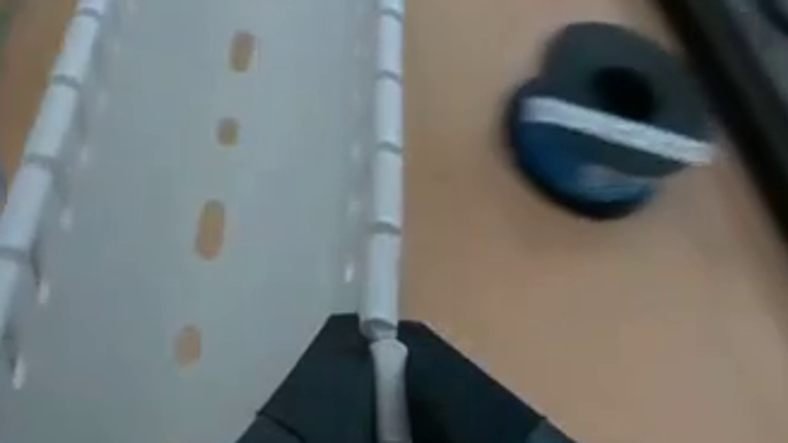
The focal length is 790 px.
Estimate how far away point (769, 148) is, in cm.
31.5
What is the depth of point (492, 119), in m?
0.31
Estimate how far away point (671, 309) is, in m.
0.28
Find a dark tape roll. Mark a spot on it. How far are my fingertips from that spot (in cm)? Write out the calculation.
Where the fingertips would meet: pixel (375, 354), depth ≈ 10.9 cm
Dark tape roll: pixel (603, 143), depth ≈ 27.3 cm
Forward = object depth − fingertip depth = 27.3 − 10.9 = 16.4 cm
Right of the fingertips ≈ 9.6 cm
Down from the fingertips ≈ -4.6 cm
Total distance = √(forward² + right² + down²) = √(16.4² + 9.6² + (-4.6)²) = 19.6 cm
